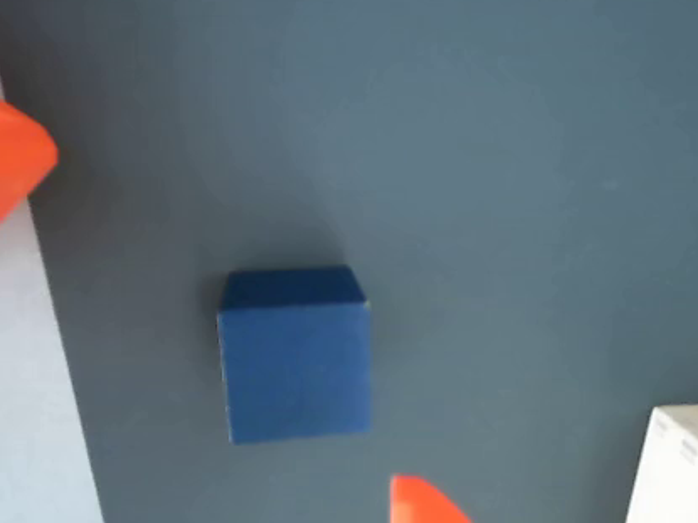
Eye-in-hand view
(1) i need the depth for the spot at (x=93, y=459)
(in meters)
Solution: I'd estimate 0.210 m.
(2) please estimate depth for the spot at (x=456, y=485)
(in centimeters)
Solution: 22.9 cm, roughly.
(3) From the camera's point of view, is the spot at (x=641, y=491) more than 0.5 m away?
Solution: no
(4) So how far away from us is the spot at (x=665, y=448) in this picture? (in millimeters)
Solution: It's about 216 mm away.
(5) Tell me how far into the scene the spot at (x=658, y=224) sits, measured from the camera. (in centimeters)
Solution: Approximately 19.9 cm.
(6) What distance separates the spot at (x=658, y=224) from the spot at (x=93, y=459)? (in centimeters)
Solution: ~21.4 cm
